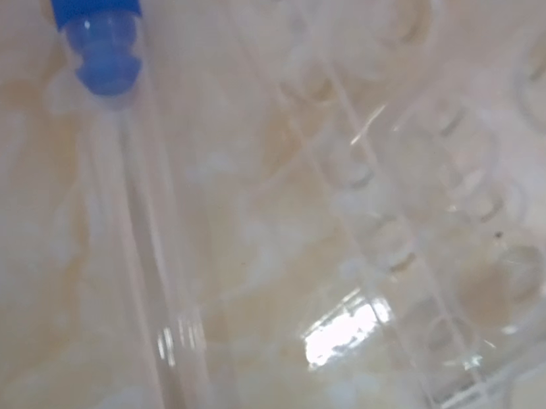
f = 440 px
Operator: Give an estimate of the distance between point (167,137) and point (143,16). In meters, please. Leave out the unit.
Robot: 0.022
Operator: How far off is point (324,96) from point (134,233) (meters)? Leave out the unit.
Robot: 0.047
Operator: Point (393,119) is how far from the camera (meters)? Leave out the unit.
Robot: 0.099
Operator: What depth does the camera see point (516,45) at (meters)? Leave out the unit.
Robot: 0.103
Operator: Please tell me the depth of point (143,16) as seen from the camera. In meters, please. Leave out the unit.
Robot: 0.090
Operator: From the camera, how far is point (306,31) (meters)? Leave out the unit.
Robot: 0.096
